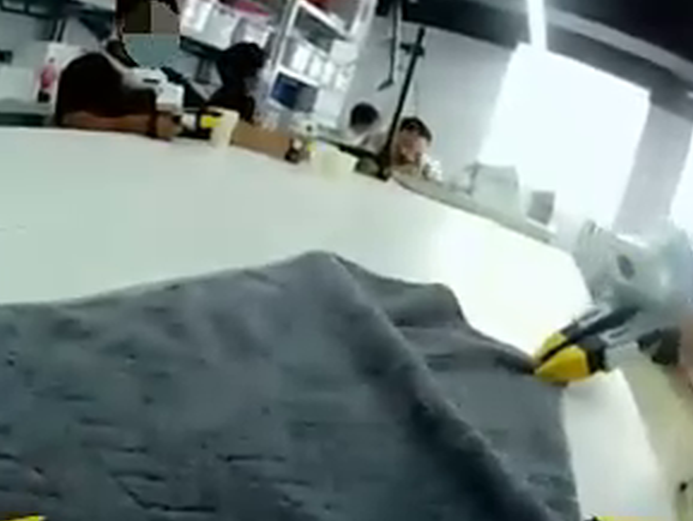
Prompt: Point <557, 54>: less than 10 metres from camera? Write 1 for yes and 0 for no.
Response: 1

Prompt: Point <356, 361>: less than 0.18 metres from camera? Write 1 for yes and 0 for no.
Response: 0

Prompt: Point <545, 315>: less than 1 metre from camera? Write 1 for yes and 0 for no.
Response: 1

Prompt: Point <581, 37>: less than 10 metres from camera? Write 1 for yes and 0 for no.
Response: 1

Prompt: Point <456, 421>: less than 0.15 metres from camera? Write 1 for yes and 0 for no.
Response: 0

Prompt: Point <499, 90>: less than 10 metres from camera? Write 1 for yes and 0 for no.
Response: 1

